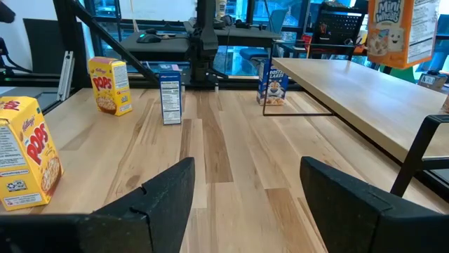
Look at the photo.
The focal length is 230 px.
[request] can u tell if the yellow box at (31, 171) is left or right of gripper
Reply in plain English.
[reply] The yellow box at (31, 171) lies to the gripper's left.
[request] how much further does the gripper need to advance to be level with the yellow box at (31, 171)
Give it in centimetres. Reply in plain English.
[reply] The axial distance from the jaws to the yellow box at (31, 171) is 13.4 centimetres.
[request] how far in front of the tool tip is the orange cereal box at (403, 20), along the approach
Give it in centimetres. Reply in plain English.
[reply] The forward offset of the orange cereal box at (403, 20) from the gripper's fingertips along the gripper's pointing direction is 22.8 centimetres.
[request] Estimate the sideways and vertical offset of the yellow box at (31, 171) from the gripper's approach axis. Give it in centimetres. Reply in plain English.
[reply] To center the yellow box at (31, 171) on the tool axis, the gripper moves 24.4 centimetres left and 8.7 centimetres down.
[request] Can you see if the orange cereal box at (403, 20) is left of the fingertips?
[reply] No
